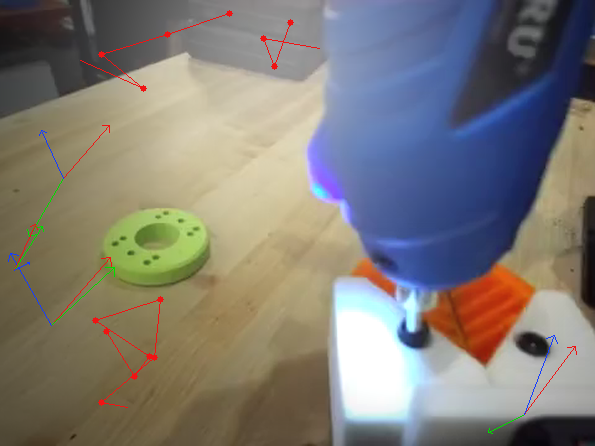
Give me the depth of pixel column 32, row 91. 146.7 cm.
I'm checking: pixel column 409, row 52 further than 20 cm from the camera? No.
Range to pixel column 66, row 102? 65.3 cm.
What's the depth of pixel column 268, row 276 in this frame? 40.5 cm.
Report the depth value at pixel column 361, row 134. 10.3 cm.
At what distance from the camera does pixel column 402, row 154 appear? 9.8 cm.
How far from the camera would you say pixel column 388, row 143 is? 9.9 cm.
